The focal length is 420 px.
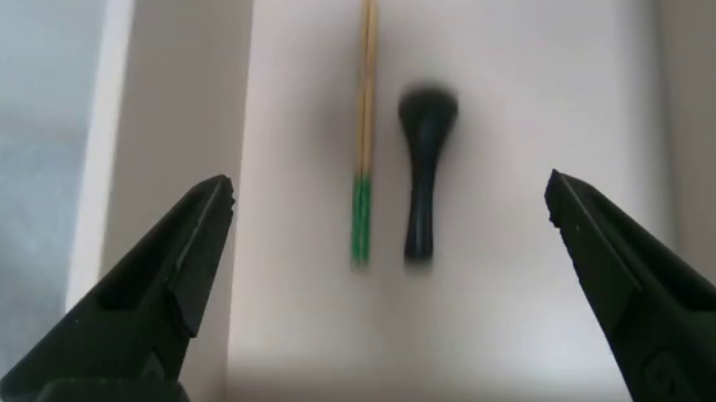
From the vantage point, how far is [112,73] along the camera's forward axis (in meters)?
0.24

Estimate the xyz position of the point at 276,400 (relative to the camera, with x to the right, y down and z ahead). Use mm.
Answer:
(-65, 159, 335)

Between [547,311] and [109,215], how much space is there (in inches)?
11.82

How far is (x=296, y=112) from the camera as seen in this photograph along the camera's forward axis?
1.218 feet

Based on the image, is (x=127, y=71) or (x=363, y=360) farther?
(x=363, y=360)

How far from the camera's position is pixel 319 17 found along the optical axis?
1.224 ft

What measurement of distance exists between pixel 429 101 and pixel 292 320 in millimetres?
213

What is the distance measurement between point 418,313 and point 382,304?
2.9 cm

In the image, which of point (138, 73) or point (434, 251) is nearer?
point (138, 73)

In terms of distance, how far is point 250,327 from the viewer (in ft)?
1.13

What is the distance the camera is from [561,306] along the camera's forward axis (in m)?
0.31

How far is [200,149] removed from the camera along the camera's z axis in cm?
31.0

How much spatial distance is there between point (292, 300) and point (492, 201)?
0.18m

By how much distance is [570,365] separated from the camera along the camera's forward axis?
303 millimetres

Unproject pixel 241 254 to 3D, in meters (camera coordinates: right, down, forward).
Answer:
(-0.098, 0.044, 0.351)

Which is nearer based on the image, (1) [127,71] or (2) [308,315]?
(1) [127,71]

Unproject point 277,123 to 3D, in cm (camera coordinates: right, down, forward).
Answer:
(-7.2, -6.9, 37.1)

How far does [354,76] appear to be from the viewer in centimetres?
37.2

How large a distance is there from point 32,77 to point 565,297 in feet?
1.65

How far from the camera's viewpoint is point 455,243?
1.101 feet

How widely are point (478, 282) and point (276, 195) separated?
181 mm
